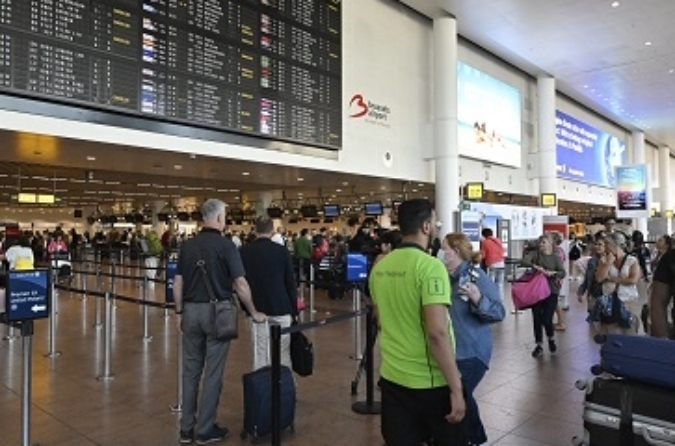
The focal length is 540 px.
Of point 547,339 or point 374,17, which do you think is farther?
point 374,17

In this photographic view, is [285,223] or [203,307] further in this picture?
[285,223]

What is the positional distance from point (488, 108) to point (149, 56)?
479 inches

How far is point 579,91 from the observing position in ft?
76.4

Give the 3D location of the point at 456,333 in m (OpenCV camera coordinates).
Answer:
(0.76, 0.71, 3.47)

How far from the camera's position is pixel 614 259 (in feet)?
25.0

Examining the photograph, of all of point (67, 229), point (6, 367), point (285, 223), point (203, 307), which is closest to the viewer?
point (203, 307)

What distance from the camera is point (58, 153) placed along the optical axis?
9701 mm

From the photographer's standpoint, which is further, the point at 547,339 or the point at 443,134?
the point at 443,134

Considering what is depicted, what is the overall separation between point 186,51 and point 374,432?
6792mm

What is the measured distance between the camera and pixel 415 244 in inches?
104

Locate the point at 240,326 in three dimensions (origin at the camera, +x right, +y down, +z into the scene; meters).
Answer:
(-1.66, 1.75, 9.10)

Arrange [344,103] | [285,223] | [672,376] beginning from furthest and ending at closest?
1. [285,223]
2. [344,103]
3. [672,376]

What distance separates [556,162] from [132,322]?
18.7 meters

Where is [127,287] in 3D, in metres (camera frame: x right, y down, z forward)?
(-6.04, 1.83, 15.17)

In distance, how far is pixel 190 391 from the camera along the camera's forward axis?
13.3ft

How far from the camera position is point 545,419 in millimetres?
4649

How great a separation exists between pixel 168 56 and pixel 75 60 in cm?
150

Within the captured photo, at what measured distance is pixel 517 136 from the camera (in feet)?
63.0

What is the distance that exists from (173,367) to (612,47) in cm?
1732

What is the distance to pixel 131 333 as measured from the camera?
8429mm

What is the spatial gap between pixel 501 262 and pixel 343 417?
5.48 metres

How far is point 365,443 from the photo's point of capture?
4062 mm
